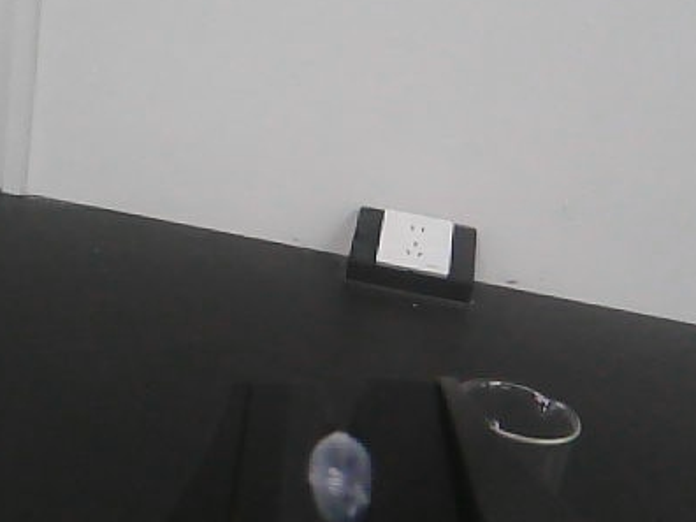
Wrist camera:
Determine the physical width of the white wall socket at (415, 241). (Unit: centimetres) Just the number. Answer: 8.5
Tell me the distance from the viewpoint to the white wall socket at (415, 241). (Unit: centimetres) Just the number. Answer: 102.2
